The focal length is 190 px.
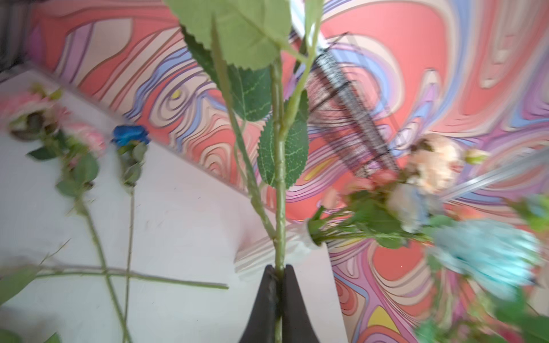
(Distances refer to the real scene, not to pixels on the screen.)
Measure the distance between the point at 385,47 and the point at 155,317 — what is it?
70.6cm

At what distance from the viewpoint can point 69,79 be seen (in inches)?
17.23

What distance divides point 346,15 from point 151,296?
2.112 ft

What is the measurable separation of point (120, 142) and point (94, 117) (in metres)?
0.098

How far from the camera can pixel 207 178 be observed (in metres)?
0.597

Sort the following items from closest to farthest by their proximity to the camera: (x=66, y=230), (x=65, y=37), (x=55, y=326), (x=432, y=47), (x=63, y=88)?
(x=55, y=326)
(x=66, y=230)
(x=65, y=37)
(x=63, y=88)
(x=432, y=47)

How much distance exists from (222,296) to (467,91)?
822mm

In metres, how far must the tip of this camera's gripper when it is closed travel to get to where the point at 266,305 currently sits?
0.028

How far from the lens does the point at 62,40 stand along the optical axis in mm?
391

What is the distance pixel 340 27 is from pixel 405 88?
0.246 metres

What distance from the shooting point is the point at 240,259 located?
1.677 feet

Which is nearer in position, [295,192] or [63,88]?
[63,88]

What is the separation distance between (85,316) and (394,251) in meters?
0.956

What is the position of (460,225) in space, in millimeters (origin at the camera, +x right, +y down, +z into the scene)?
(196, 57, 204)

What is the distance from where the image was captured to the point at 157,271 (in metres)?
0.378

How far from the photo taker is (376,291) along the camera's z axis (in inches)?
31.15

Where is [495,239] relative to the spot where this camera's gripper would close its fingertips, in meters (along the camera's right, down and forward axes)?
(0.212, 0.014, 0.090)

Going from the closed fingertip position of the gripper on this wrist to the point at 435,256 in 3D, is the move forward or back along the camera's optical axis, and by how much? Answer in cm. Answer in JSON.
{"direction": "forward", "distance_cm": 10.8}

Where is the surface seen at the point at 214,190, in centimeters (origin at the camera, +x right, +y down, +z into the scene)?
(-18.7, 6.3, 59.4)

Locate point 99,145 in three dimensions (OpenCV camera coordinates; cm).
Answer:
(-34.0, -4.2, 37.0)

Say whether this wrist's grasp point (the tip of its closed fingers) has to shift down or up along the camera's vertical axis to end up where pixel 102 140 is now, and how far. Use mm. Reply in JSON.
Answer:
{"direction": "up", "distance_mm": 101}

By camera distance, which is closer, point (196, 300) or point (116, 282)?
point (116, 282)

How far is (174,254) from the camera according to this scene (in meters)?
0.417

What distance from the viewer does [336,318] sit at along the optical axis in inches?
29.58

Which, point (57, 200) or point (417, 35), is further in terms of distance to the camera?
point (417, 35)

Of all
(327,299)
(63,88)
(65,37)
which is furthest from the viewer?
(327,299)

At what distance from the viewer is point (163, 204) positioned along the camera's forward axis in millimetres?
453
